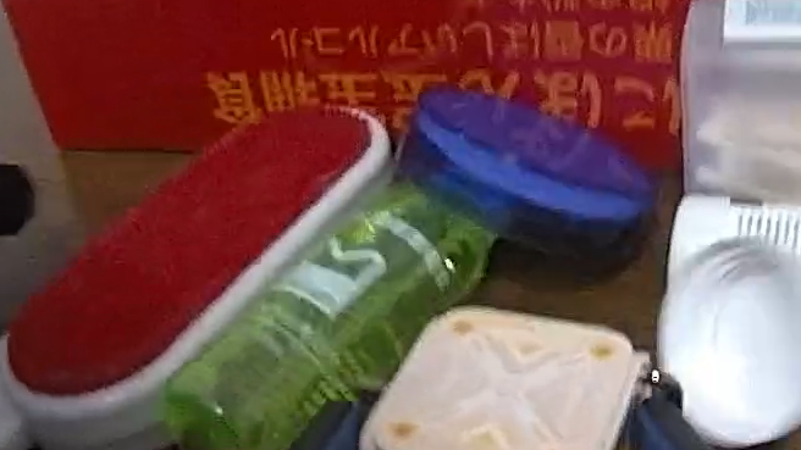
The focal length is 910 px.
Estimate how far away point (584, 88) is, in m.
0.26
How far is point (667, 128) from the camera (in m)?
0.26
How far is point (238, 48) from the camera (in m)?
0.28
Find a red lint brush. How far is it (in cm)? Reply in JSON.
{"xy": [204, 254], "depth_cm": 20.8}
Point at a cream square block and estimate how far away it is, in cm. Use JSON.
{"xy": [502, 426], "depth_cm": 13.4}
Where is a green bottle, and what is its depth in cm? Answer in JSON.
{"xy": [337, 317], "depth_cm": 18.2}
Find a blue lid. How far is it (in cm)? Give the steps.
Position in the image: (521, 168)
Endpoints: (408, 129), (647, 226)
Size in pixels = sqrt((647 - 408)^2 + (226 - 129)^2) = 258 px
Actual size: about 6.1 cm
Depth = focal length * actual size / size in pixels = 910 * 6.1 / 258 = 21.5 cm
